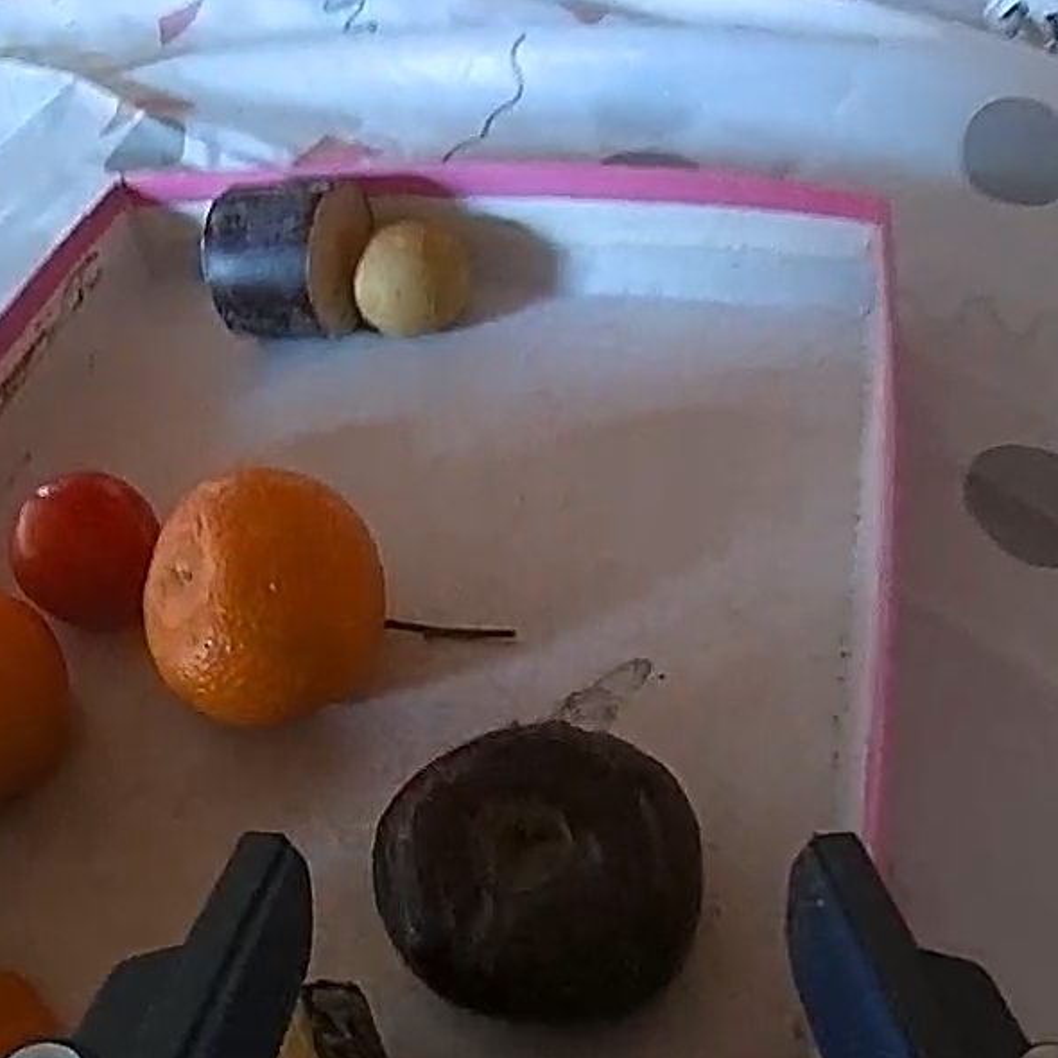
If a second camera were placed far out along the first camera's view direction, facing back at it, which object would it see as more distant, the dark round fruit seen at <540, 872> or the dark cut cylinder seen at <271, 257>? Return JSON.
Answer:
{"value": "the dark round fruit"}
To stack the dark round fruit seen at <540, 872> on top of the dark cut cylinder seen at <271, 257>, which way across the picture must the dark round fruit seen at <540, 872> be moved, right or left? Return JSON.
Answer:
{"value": "left"}
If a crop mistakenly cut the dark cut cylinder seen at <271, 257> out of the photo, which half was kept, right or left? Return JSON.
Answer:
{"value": "right"}
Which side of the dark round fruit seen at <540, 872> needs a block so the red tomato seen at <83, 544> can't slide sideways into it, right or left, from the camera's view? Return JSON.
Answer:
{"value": "left"}
